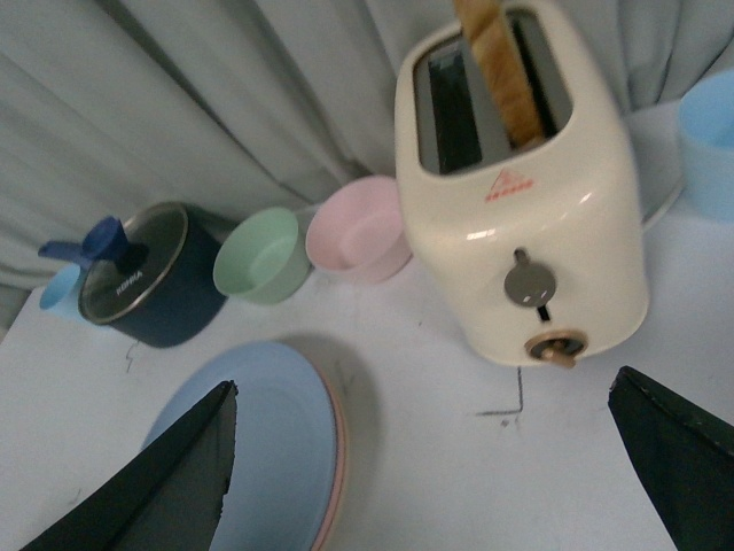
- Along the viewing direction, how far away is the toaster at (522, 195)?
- Around 0.225 meters
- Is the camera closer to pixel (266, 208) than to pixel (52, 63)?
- Nope
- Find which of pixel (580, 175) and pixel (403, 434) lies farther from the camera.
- Pixel (403, 434)
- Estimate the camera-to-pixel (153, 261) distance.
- Around 0.506 meters
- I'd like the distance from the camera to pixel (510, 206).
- Around 0.226 meters
